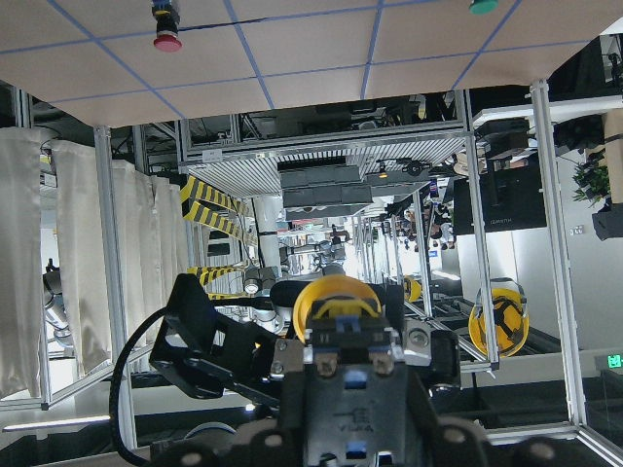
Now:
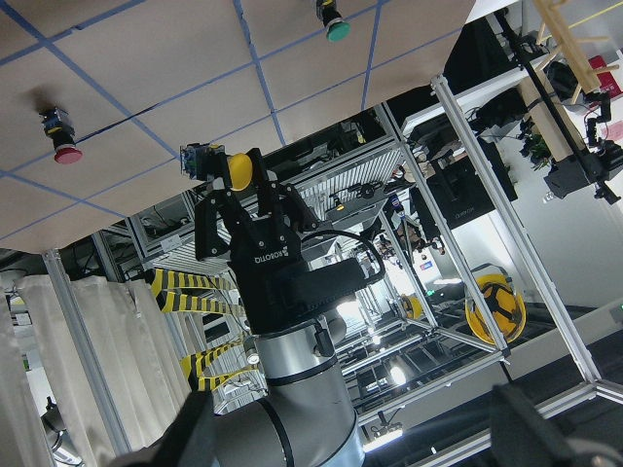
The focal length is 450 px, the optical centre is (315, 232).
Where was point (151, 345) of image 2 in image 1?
[157, 243]
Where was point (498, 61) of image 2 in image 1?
[595, 83]
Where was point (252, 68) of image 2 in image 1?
[372, 13]
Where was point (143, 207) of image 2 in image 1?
[203, 114]
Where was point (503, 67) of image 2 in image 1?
[599, 91]
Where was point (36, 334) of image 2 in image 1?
[58, 198]
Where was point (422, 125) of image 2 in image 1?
[495, 122]
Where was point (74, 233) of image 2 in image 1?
[129, 118]
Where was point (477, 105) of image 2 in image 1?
[556, 120]
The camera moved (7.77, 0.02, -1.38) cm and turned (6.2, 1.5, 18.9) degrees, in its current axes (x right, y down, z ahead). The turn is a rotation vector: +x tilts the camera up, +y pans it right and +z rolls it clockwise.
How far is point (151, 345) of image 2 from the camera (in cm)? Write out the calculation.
In image 1: (157, 243)
Lens distortion: small
With the camera's turn undone = (157, 243) rotated by (-6.2, -1.5, -18.9) degrees = (162, 346)
Parallax in x = 162 - 151 = 11 px
Pixels from centre = 162 - 315 = -153 px
Depth = (focal length · move right - pixels from centre · move ahead) / parallax = (450 · 7.77 - (-153) · (-1.38)) / 11 = (3496.5 - 211.14) / 11 = 3285.36 / 11 = 298.7 cm
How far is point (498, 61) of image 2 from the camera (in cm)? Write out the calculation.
In image 1: (595, 83)
Lens distortion: small
With the camera's turn undone = (595, 83) rotated by (-6.2, -1.5, -18.9) degrees = (517, 61)
Parallax in x = 517 - 498 = 19 px
Pixels from centre = 517 - 315 = 202 px
Depth = (focal length · move right - pixels from centre · move ahead) / parallax = (450 · 7.77 - 202 · (-1.38)) / 19 = (3496.5 - (-278.76)) / 19 = 3775.26 / 19 = 198.7 cm
